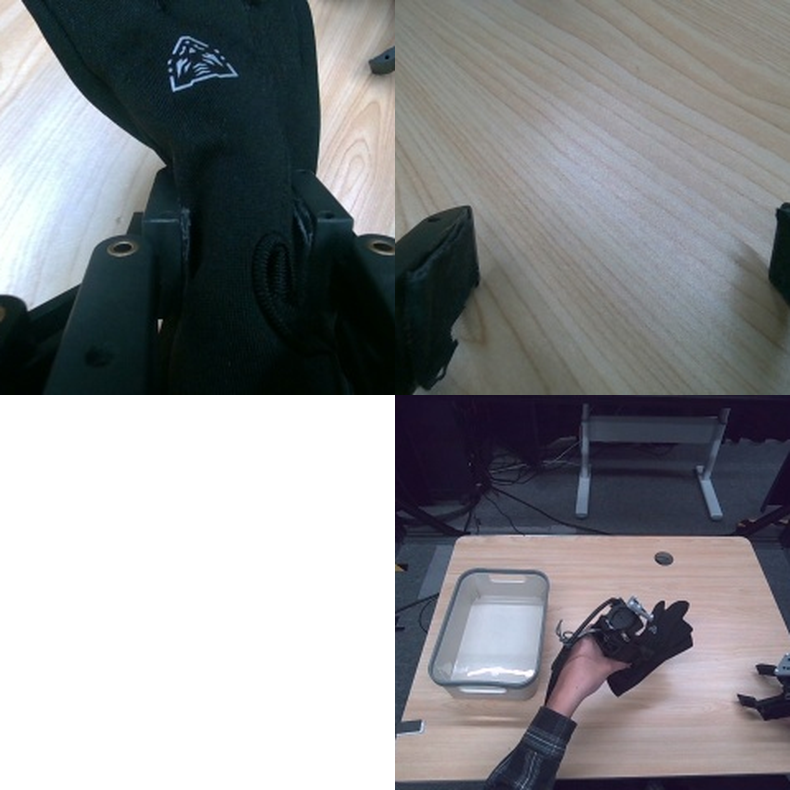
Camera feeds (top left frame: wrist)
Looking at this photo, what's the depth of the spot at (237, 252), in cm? Depth: 8.0 cm.
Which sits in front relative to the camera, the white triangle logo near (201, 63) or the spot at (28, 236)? The white triangle logo near (201, 63) is in front.
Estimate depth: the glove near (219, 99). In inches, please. I'd estimate 3.7 in.
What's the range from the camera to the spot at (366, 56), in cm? Around 28.1 cm.
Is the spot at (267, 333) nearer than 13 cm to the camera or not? yes
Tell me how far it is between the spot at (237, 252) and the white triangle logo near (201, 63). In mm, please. That's roughly 52 mm.
